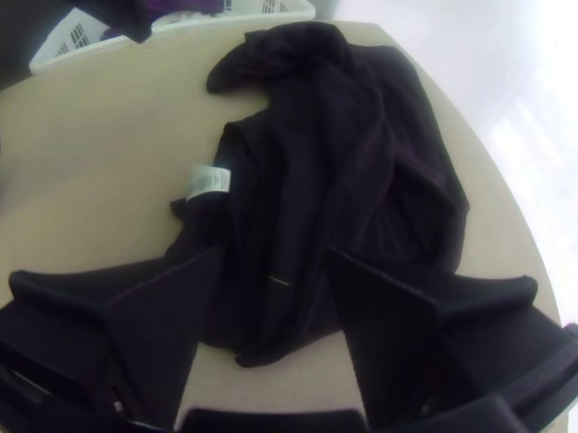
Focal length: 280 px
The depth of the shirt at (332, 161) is 212 millimeters.
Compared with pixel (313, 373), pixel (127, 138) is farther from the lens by 62 millimeters.
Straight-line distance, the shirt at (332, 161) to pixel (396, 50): 309 millimeters.
